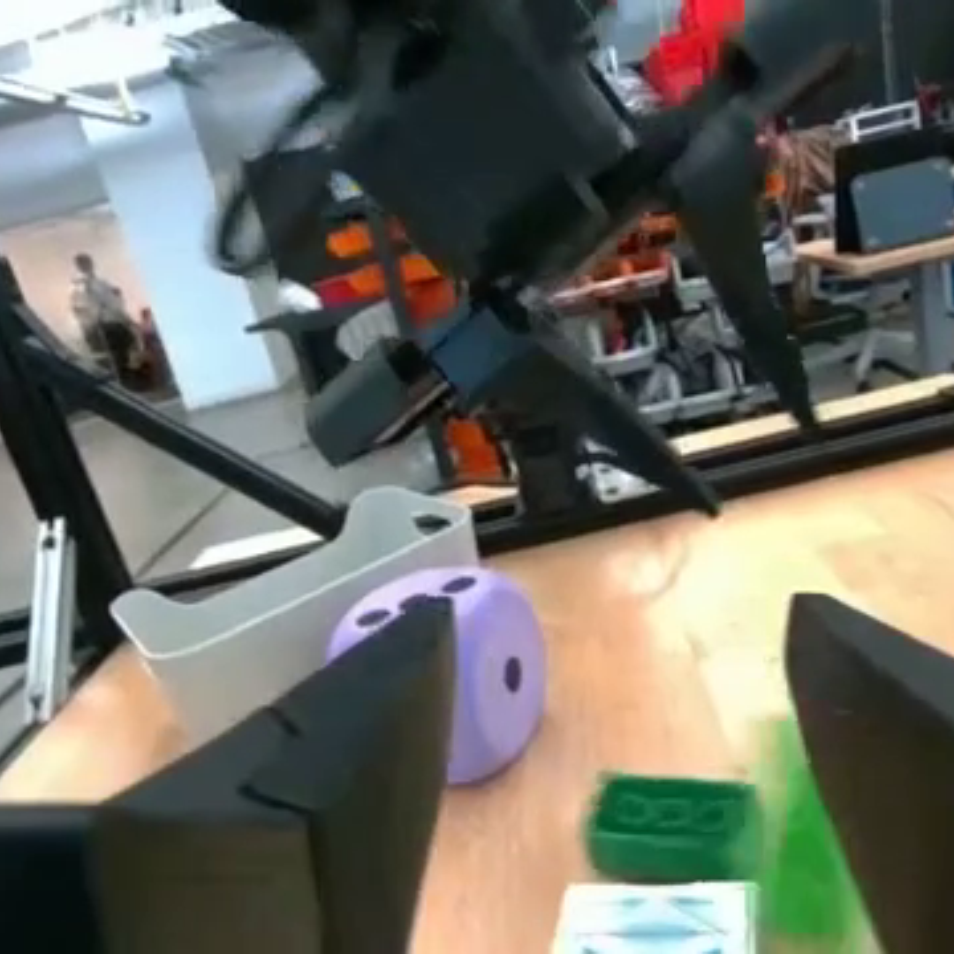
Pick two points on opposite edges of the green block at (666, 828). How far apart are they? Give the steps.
Actual size ≈ 6.3 cm
Endpoints: (586, 828), (759, 828)
Size in the image = 759 - 586 = 173 px
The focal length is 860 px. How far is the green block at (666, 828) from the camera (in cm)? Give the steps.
Distance = focal length × actual size / size in the image = 860 × 6.3 / 173 = 31.3 cm
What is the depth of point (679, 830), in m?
0.31
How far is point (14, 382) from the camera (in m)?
0.61
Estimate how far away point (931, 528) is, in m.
0.52
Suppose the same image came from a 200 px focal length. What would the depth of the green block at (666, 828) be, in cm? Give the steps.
Distance = focal length × actual size / size in the image = 200 × 6.3 / 173 = 7.3 cm
